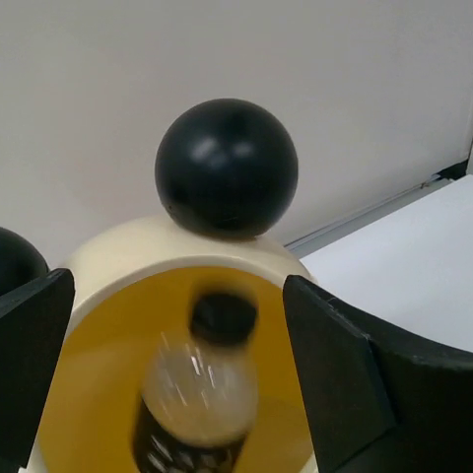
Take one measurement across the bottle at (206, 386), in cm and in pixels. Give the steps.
True size ≈ 6.5 cm
Edge pixels: (148, 375), (257, 396)
Apparent size = √((257 - 148)² + (396 - 375)²) = 111 px
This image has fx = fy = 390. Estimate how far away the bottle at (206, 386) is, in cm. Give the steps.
Distance from the camera = focal length × true size / apparent size = 390 × 6.5 / 111 = 22.8 cm
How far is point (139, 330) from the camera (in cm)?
19.9
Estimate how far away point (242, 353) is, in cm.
21.9
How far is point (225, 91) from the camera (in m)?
0.469
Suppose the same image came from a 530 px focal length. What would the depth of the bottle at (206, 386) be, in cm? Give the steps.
Distance from the camera = focal length × true size / apparent size = 530 × 6.5 / 111 = 31.0 cm
